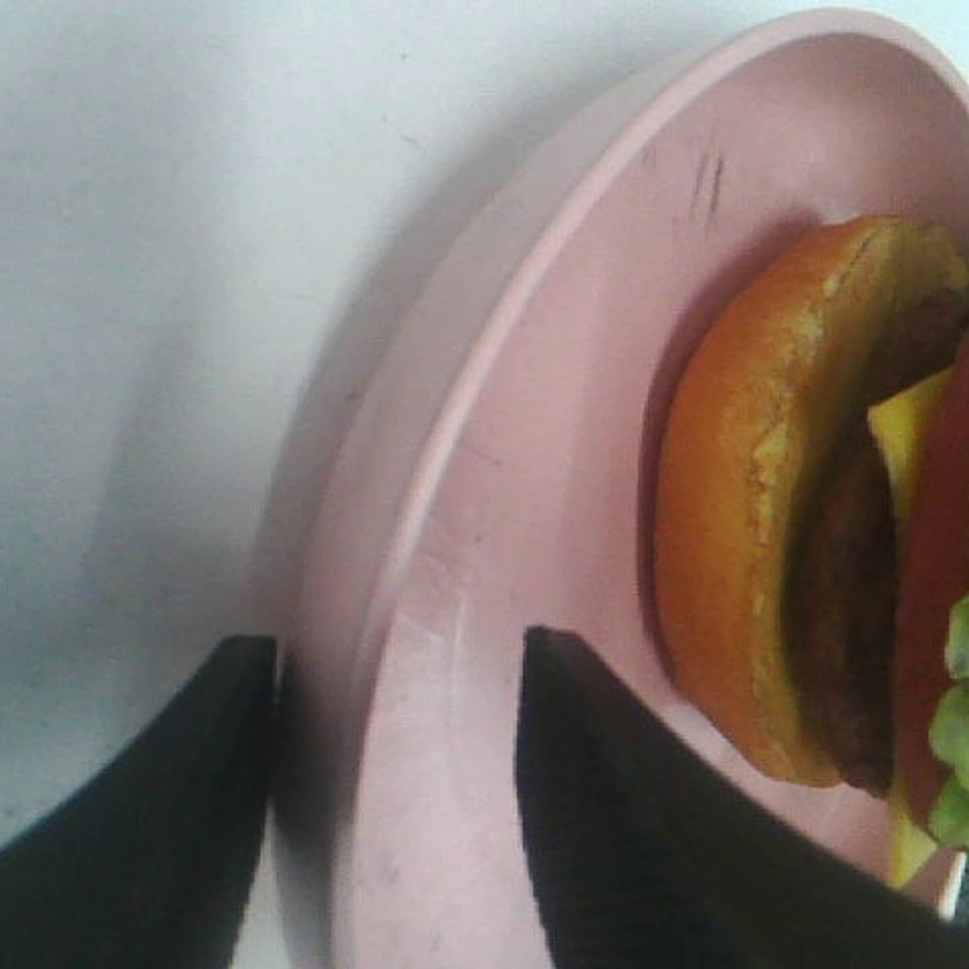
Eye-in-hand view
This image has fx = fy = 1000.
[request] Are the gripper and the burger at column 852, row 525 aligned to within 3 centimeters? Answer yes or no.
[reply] no
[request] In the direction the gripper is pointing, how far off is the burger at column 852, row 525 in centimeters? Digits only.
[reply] 3.3
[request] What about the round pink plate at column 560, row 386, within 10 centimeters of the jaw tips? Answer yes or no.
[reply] yes
